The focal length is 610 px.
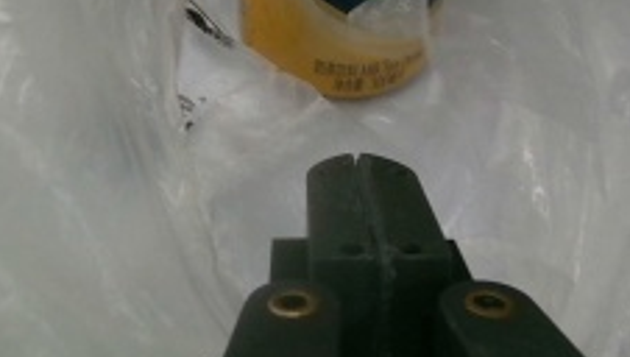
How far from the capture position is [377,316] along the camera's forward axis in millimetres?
80

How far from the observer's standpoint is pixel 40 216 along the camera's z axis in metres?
0.163

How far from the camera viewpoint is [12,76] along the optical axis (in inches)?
6.86

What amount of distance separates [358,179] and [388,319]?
1.31 inches

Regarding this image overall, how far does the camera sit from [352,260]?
80mm

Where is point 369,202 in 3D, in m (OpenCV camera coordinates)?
(0.008, 0.004, 0.095)

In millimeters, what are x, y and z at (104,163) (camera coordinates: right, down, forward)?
(-60, -4, 171)

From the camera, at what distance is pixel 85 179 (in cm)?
16.8

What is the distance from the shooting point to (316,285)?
75 millimetres

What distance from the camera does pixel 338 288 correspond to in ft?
0.263

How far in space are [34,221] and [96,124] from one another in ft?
0.107

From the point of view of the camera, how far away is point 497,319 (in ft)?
0.226

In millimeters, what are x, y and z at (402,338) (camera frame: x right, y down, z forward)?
(11, 21, 80)

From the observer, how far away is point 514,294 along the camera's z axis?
2.90 inches
